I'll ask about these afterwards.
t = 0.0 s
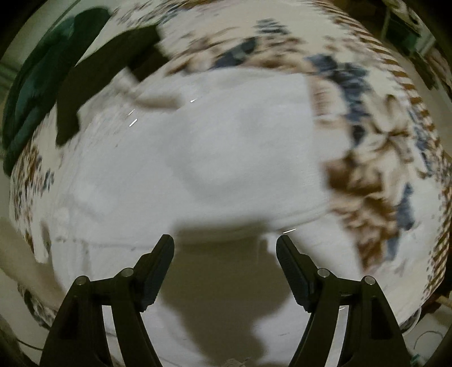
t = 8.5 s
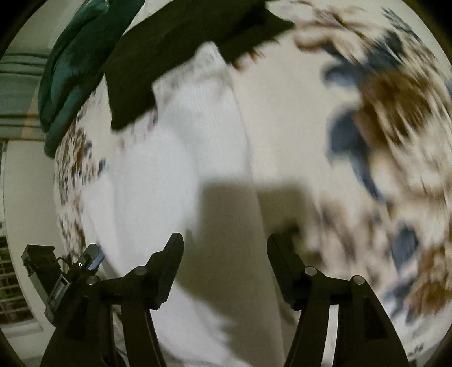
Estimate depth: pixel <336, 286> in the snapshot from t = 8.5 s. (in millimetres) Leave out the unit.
61
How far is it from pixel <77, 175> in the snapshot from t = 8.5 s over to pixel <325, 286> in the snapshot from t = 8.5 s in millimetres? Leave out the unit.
478
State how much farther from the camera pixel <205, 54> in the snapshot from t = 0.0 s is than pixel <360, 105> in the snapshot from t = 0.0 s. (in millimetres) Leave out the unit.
50
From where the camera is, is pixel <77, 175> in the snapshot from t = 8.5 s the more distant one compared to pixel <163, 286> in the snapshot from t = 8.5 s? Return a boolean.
true
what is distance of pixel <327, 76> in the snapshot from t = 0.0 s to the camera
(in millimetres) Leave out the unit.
169
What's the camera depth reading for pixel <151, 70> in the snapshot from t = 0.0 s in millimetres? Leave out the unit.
223
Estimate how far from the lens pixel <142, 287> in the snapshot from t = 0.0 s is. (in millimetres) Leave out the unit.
62
